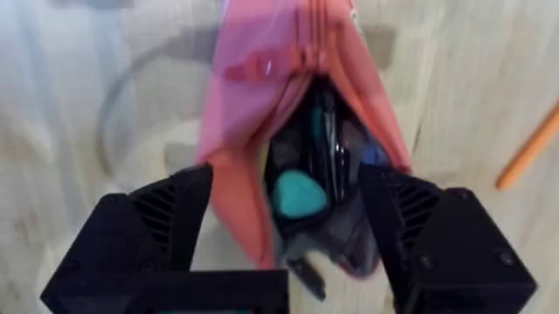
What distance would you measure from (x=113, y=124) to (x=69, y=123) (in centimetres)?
3.3

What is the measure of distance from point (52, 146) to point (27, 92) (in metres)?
0.04

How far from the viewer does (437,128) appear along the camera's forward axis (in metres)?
0.27

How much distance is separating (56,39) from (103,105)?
0.05 meters

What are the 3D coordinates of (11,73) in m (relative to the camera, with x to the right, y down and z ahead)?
(-0.194, -0.057, 0.228)

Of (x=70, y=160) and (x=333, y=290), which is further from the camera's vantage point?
(x=333, y=290)

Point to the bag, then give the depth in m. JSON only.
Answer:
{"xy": [253, 113], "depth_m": 0.200}

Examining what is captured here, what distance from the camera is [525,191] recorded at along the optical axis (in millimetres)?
302

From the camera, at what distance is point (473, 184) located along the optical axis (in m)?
0.29

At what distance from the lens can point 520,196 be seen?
0.30 m

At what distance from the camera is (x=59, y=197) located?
0.872 ft

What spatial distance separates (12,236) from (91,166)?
0.10 metres

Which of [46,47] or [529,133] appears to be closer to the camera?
[46,47]

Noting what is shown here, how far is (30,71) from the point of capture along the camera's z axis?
0.749ft

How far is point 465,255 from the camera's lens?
0.356 ft

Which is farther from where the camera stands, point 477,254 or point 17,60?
point 17,60

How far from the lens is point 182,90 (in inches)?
9.52

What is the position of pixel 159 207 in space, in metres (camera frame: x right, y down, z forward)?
(-0.056, 0.025, 0.144)
